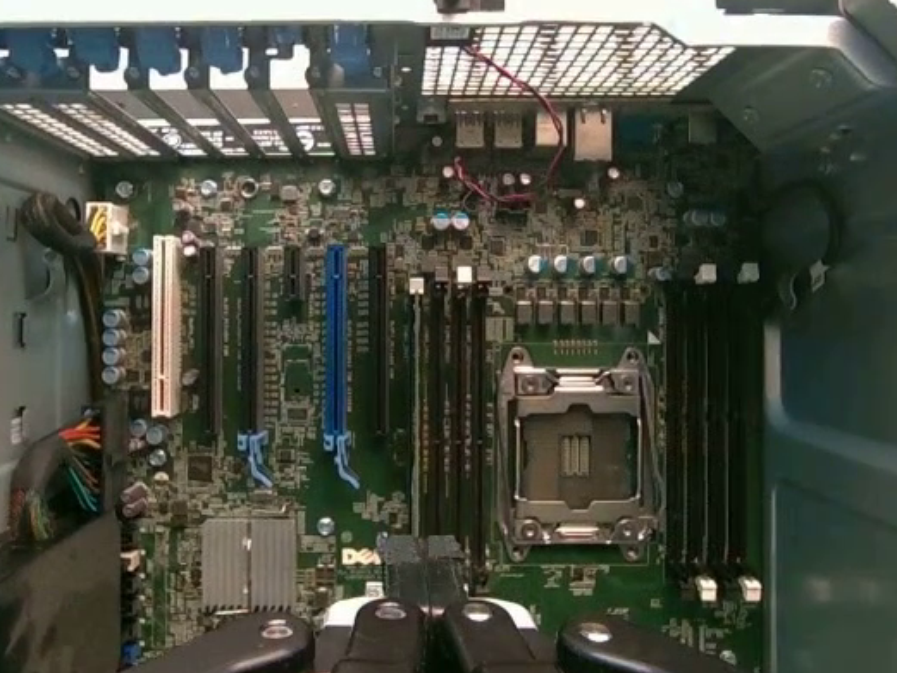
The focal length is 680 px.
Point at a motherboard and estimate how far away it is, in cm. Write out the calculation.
Pixel: (360, 355)
Endpoints: (130, 401), (743, 395)
Size in the image = √((743 − 130)² + (401 − 395)²) = 613 px
Physical size ≈ 29.8 cm
Distance = focal length × physical size ÷ size in the image = 680 × 29.8 ÷ 613 = 33.1 cm
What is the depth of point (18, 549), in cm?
24.9
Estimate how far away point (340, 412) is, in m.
0.322
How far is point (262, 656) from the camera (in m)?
0.081
